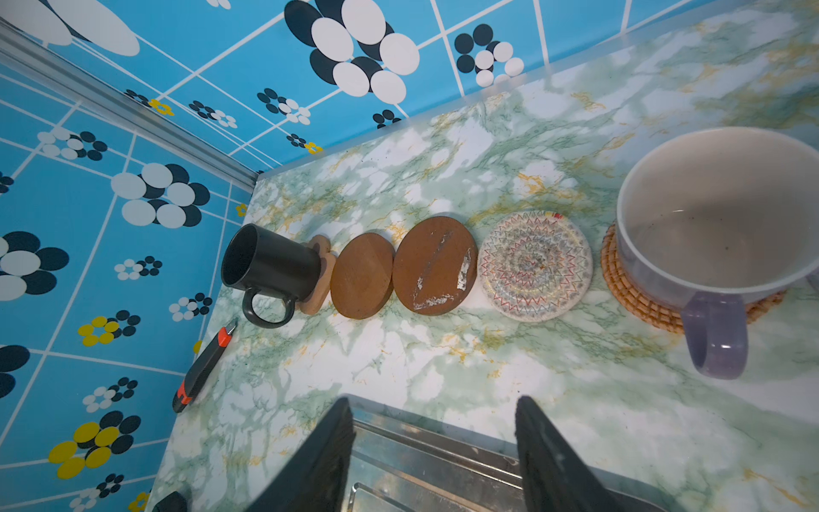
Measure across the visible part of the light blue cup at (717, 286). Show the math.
Physical size ≈ 12.6 cm
Edges: (717, 129), (717, 377)
Size in pixels = 377 - 129 = 248 px
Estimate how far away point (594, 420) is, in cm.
21.7
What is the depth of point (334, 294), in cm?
39.1
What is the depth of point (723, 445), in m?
0.181
